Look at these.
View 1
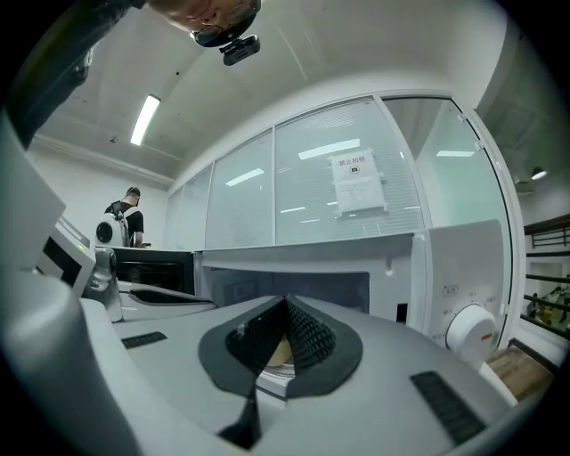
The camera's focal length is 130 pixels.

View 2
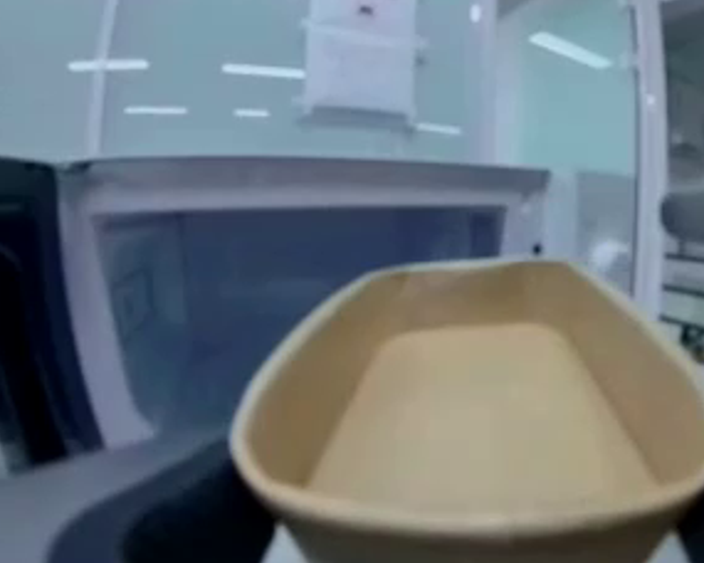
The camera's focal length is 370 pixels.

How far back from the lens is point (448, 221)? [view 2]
36.4 centimetres, roughly.
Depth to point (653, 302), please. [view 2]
135.7 centimetres.
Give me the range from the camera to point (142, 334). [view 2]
Somewhere near 37.6 centimetres.
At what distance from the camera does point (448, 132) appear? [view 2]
106.1 centimetres or so.
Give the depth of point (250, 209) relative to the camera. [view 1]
About 128.0 centimetres from the camera.
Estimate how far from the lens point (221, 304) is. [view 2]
Looks like 49.1 centimetres.
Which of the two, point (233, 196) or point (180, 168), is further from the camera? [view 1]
Point (180, 168) is the more distant one.
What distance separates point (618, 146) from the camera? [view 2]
I'd say 133.5 centimetres.
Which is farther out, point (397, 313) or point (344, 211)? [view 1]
That's point (344, 211).
